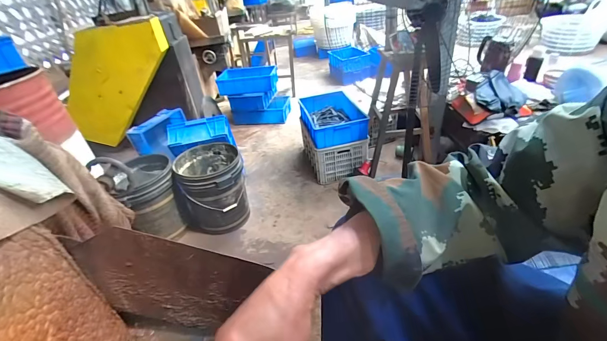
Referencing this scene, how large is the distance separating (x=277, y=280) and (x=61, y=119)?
1873mm

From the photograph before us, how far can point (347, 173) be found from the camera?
6.879 feet

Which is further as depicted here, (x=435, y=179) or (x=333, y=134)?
(x=333, y=134)

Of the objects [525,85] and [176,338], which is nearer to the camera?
[176,338]

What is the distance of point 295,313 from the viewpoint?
0.259m

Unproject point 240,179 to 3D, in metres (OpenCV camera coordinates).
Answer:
(-0.357, 0.052, 1.705)

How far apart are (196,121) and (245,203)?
0.600m

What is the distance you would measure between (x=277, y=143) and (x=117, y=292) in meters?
2.299

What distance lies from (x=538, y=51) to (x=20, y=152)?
2.543 metres

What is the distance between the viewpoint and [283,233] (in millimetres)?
1736

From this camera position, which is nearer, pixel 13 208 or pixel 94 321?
pixel 13 208

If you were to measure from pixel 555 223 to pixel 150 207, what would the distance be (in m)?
1.702

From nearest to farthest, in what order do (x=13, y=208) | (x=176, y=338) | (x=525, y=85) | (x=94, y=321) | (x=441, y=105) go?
(x=13, y=208) < (x=94, y=321) < (x=176, y=338) < (x=441, y=105) < (x=525, y=85)

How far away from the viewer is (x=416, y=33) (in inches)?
50.53

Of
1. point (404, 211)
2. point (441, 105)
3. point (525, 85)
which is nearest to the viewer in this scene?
point (404, 211)

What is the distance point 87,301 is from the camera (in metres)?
0.459

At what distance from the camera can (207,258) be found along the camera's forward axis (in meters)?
0.435

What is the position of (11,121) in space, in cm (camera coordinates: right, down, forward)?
(-42.4, -7.2, 43.8)

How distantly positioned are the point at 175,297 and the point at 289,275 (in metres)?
0.302

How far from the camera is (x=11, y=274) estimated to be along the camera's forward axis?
36.6 centimetres

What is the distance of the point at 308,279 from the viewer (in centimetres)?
27.1

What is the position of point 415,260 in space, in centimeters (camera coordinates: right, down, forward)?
(10.5, 8.4, 28.2)

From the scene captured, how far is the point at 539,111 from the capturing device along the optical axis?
1.678 metres
